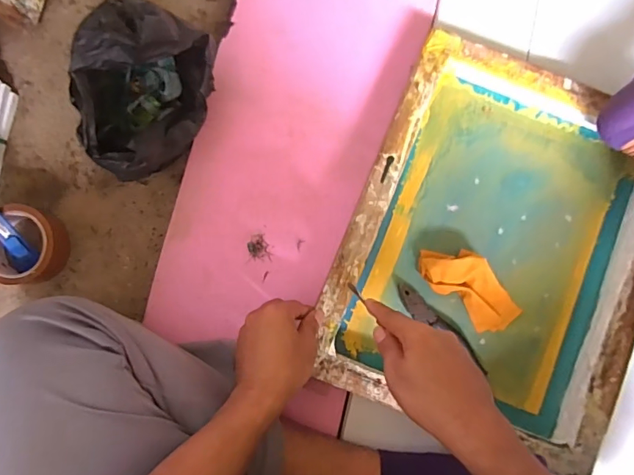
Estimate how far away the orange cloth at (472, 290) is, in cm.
56.7
